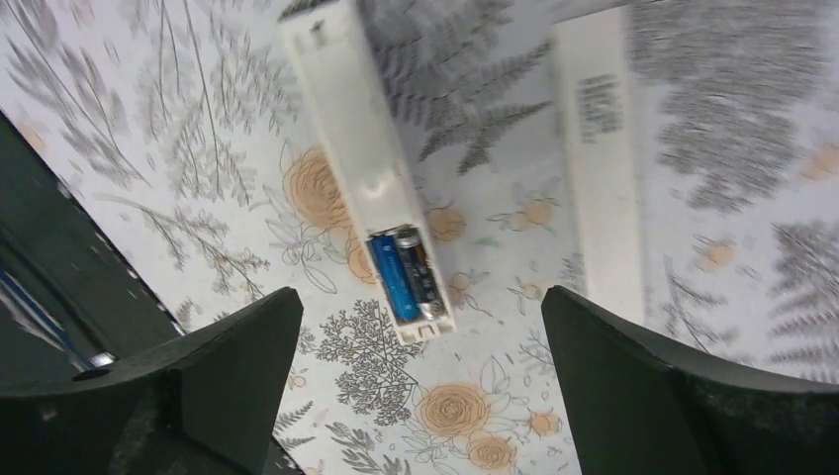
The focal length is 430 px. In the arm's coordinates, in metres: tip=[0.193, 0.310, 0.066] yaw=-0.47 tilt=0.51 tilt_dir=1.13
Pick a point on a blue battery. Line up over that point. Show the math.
Blue battery: pixel (386, 252)
Where the gripper would land: (424, 249)
Offset right in the image: about -0.016 m
Offset up in the image: about -0.001 m
Image right, in the arm's axes = (cos(yaw), sin(yaw)) = (cos(-0.47), sin(-0.47)) = (0.892, -0.453)
Image up, in the arm's axes = (-sin(yaw), cos(yaw)) = (0.453, 0.892)
Move = offset right * image right + offset up * image up = -0.016 * (0.892, -0.453) + (-0.001) * (0.453, 0.892) = (-0.015, 0.006) m
Target = tip + move = (0.193, 0.310) + (-0.015, 0.006) = (0.178, 0.316) m
Distance to move = sqrt((-0.015)^2 + 0.006^2) = 0.016 m
Lined up before the move (within 0.02 m)? 0.016 < 0.02, so yes
